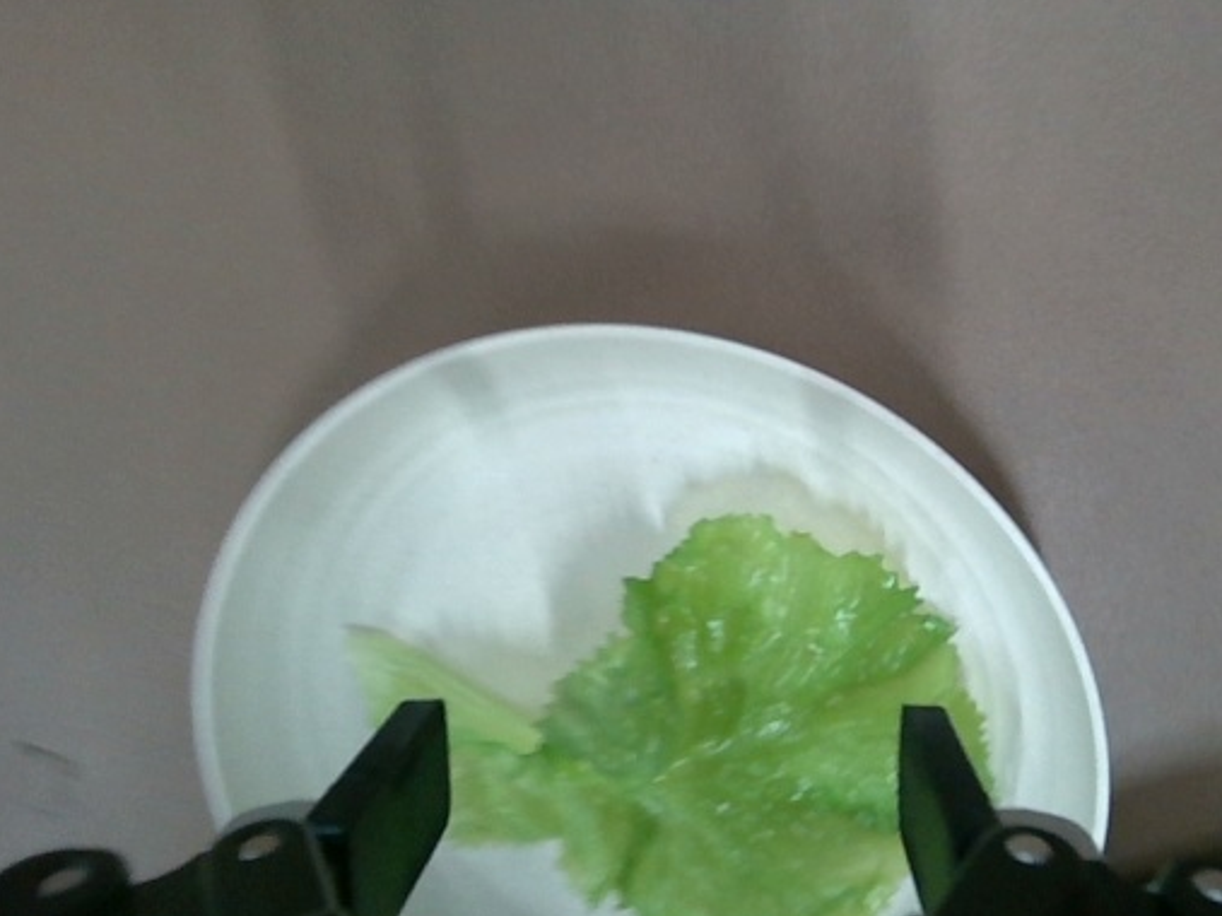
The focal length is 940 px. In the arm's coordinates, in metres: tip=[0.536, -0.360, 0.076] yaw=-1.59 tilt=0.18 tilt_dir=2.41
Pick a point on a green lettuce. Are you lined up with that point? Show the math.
Green lettuce: pixel (705, 767)
Where the gripper would land: (719, 616)
Error right in the picture ≈ -0.005 m
Error up in the picture ≈ -0.043 m
Picture right, in the arm's axes = (cos(yaw), sin(yaw)) = (cos(-1.59), sin(-1.59)) = (-0.019, -1.000)
Picture up, in the arm's axes = (-sin(yaw), cos(yaw)) = (1.000, -0.019)
Move = error right × picture right + error up × picture up = -0.005 × (-0.019, -1.000) + (-0.043) × (1.000, -0.019) = (-0.043, 0.006) m
New position = tip + move = (0.536, -0.360) + (-0.043, 0.006) = (0.493, -0.354) m
Distance to move = √((-0.043)² + 0.006²) = 0.043 m
Lined up (within 0.02 m)? 0.043 ≥ 0.02, so no
